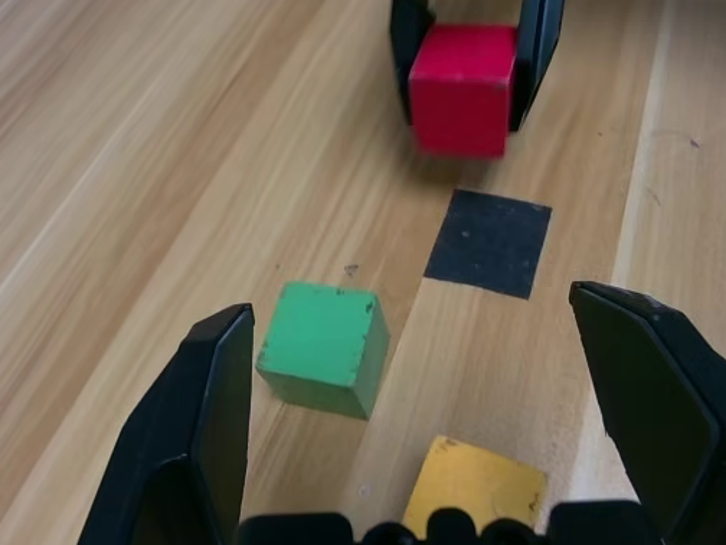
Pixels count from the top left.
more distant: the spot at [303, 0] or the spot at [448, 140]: the spot at [303, 0]
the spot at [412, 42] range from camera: 24.8 cm
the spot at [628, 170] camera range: 27.8 cm
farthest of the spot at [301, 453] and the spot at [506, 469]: the spot at [301, 453]
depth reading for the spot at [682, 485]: 8.1 cm
